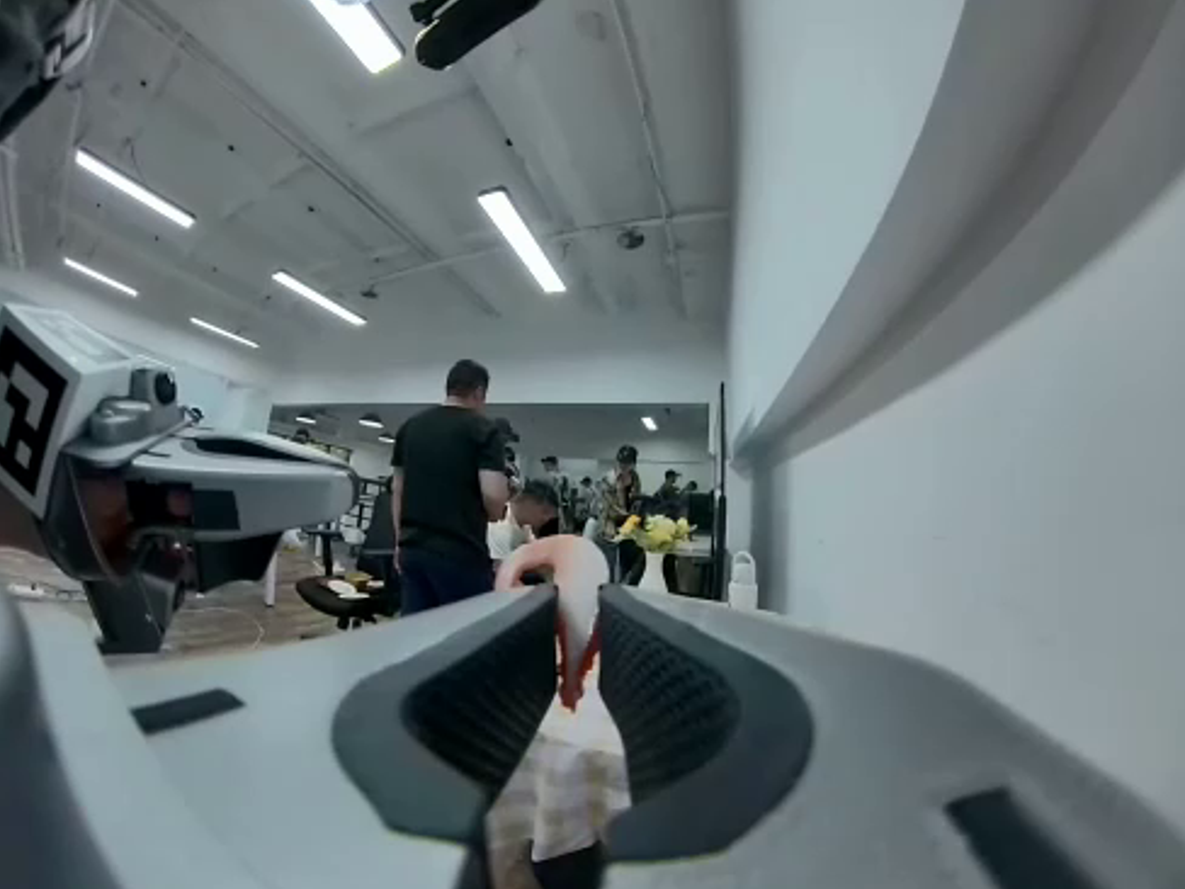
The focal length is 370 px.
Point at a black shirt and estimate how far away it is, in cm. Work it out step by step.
Position in the image: (450, 487)
Edge pixels: (434, 549), (457, 407)
Size in pixels = sqrt((457 - 434)**2 + (549 - 407)**2) = 144 px
True size ~ 55.3 cm
Distance from the camera = focal length * true size / size in pixels = 370 * 55.3 / 144 = 142.1 cm
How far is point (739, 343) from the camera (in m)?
2.36
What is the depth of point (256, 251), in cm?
373.7
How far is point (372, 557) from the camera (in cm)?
182.9
